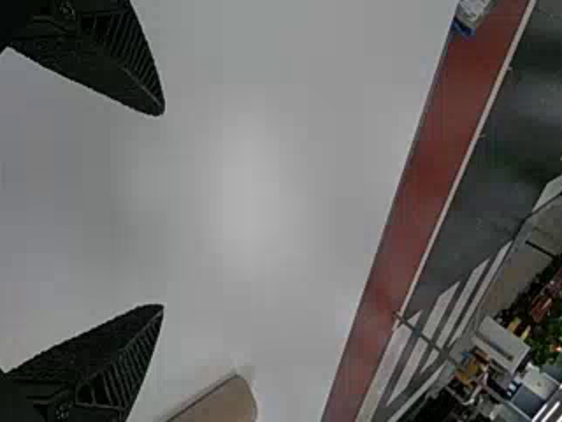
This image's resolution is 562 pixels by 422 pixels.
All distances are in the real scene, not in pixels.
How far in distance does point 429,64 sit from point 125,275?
1.366 feet

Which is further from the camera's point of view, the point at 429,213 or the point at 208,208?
the point at 429,213

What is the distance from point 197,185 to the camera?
1.087 ft

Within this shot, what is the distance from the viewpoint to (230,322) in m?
0.462

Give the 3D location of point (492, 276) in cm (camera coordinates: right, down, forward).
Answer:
(342.2, 106.8, 585.5)

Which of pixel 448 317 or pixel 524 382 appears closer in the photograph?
pixel 448 317

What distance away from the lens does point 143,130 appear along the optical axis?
278 millimetres

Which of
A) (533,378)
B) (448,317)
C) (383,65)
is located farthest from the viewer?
(533,378)

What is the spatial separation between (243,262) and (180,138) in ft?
0.557

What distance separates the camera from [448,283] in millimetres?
4332

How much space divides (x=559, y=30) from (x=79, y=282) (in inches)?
153.95

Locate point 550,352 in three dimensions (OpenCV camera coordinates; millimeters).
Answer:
(6346, 3341, 8372)

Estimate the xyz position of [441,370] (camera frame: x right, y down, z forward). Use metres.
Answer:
(3.083, 3.055, 7.030)

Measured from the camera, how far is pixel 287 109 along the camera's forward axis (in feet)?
1.153

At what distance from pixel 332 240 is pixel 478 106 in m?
2.626

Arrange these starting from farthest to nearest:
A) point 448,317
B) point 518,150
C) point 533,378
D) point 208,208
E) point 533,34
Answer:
point 533,378 > point 448,317 > point 518,150 > point 533,34 > point 208,208

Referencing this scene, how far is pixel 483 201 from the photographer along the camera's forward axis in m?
3.722

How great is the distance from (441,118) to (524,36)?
0.978m

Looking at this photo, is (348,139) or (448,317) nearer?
(348,139)

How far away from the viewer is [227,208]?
1.204ft

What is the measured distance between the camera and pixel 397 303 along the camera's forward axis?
3571mm

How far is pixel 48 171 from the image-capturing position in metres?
0.253

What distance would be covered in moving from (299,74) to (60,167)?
0.202m
